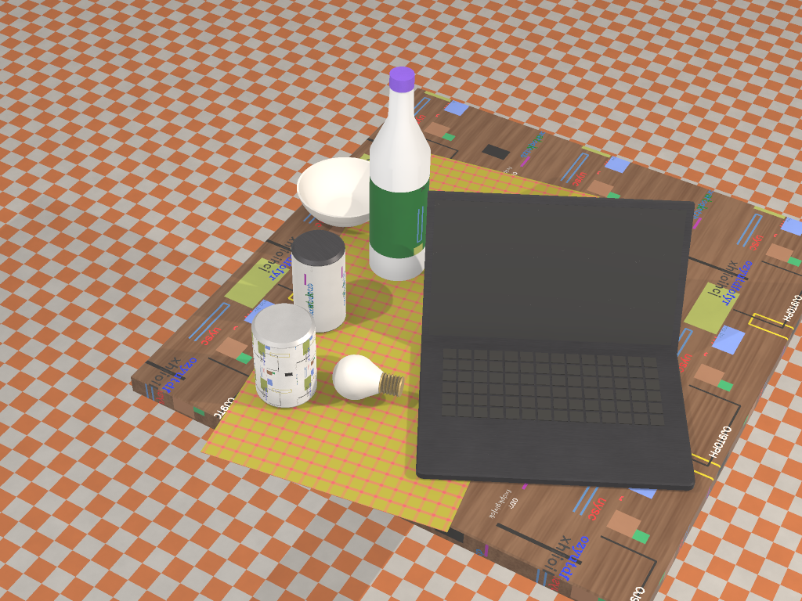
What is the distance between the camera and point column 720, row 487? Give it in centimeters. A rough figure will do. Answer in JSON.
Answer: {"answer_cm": 239}
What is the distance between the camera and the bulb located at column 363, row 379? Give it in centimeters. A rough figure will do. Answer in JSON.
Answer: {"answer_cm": 165}
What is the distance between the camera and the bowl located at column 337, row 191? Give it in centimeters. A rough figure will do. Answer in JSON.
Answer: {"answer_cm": 196}
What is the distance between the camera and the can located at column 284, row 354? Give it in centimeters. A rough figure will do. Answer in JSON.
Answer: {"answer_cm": 160}
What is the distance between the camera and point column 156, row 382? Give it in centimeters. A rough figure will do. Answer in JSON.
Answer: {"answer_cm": 170}
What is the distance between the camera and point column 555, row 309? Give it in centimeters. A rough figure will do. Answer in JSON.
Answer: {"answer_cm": 172}
